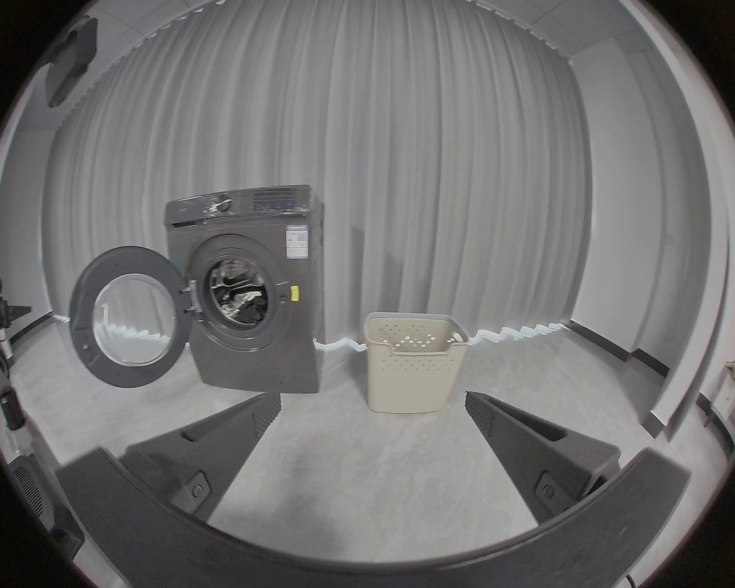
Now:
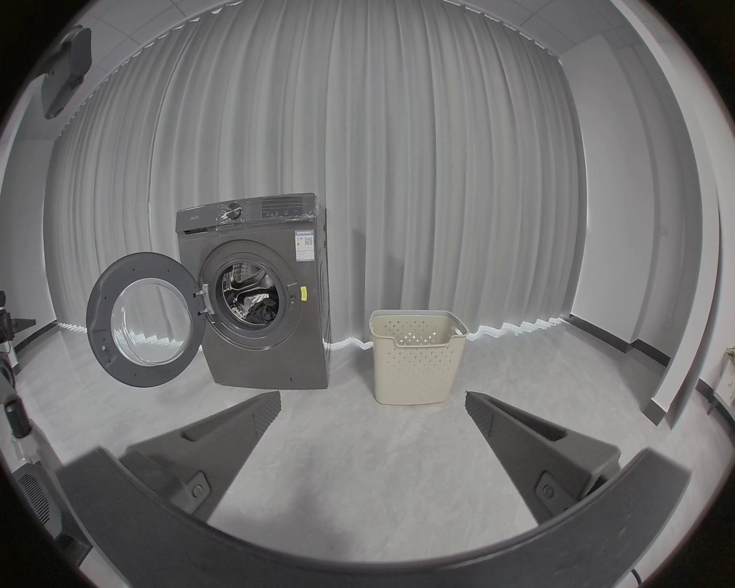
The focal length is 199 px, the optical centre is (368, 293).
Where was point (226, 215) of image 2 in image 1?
[216, 207]
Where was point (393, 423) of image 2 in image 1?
[386, 432]
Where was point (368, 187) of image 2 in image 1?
[367, 182]
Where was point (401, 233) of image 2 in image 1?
[401, 232]
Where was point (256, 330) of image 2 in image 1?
[245, 330]
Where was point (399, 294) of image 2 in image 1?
[398, 294]
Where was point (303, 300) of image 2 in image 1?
[294, 300]
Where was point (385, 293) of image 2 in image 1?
[383, 294]
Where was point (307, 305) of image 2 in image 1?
[298, 305]
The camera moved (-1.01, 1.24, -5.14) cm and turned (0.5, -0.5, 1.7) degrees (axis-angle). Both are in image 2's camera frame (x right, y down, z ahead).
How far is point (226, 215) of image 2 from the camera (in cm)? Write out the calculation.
Same point in image 1: (216, 207)
Lens distortion: too large to triangulate
Depth ~ 60.0 cm
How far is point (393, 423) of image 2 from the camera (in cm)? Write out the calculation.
Same point in image 1: (386, 432)
Lens distortion: too large to triangulate
Depth ~ 69.7 cm
